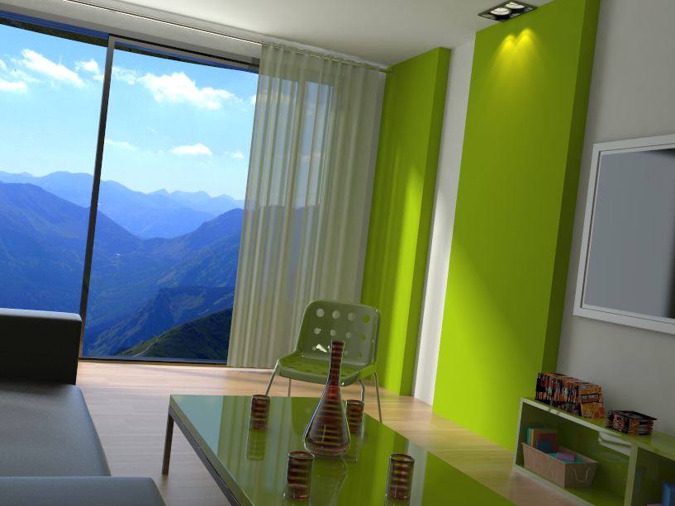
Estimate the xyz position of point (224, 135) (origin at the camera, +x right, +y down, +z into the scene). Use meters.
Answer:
(-1.81, -1.88, 11.81)

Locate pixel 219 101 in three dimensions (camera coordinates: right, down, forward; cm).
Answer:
(-188, -241, 1179)

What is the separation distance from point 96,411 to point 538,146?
2.94m

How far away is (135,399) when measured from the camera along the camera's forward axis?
448 centimetres

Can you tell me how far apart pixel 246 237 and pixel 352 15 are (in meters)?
1.88

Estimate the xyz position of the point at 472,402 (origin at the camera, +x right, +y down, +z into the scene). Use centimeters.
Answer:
(86, 95, 460)

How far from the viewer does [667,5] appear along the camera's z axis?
11.8 ft

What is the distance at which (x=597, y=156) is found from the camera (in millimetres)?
3886

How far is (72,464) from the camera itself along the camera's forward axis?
212cm

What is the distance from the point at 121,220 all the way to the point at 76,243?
2.42ft

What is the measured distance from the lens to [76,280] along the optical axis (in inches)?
446

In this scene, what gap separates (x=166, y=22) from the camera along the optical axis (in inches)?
215

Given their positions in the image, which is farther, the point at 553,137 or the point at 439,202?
the point at 439,202

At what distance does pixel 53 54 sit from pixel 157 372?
740 cm

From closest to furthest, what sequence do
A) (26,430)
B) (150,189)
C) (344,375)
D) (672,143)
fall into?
1. (26,430)
2. (672,143)
3. (344,375)
4. (150,189)

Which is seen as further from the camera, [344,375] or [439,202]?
[439,202]

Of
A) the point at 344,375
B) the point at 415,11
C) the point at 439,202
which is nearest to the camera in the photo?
the point at 344,375

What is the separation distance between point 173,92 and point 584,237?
29.6ft

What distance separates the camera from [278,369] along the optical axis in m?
3.77

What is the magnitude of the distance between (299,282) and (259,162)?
1.03m

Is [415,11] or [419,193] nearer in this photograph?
[415,11]

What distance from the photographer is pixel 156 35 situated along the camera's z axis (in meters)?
5.57

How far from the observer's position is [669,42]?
3549 millimetres
